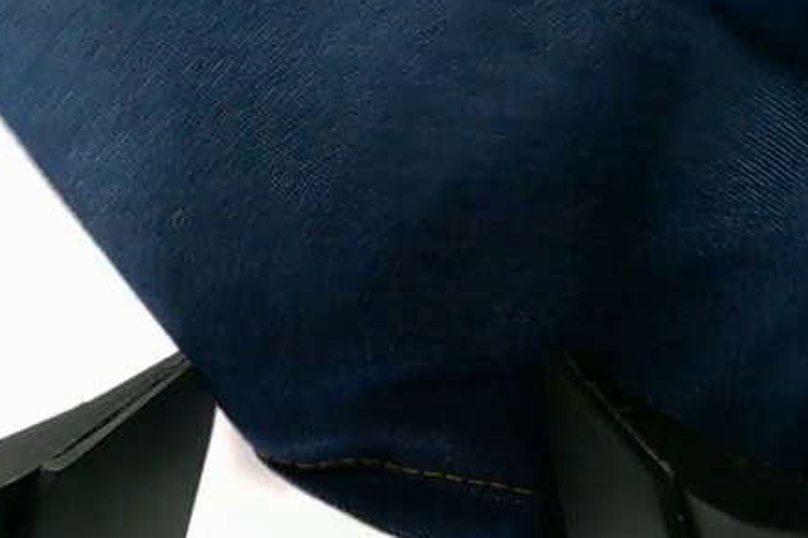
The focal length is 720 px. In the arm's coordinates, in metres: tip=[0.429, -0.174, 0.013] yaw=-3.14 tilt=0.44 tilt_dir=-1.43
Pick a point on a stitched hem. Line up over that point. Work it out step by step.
Stitched hem: at (417, 472)
Where the gripper would land: (377, 365)
Gap right in the image ≈ 0.010 m
Gap up in the image ≈ -0.018 m
Image right, in the arm's axes = (cos(yaw), sin(yaw)) = (cos(-3.14), sin(-3.14)) = (-1.000, -0.002)
Image up, in the arm's axes = (-sin(yaw), cos(yaw)) = (0.002, -1.000)
Move = gap right × image right + gap up × image up = 0.010 × (-1.000, -0.002) + (-0.018) × (0.002, -1.000) = (-0.010, 0.018) m
Target = tip + move = (0.429, -0.174) + (-0.010, 0.018) = (0.419, -0.156) m
Length of the move = √((-0.010)² + 0.018²) = 0.021 m
Lined up already (within 0.02 m)? 0.021 ≥ 0.02, so no
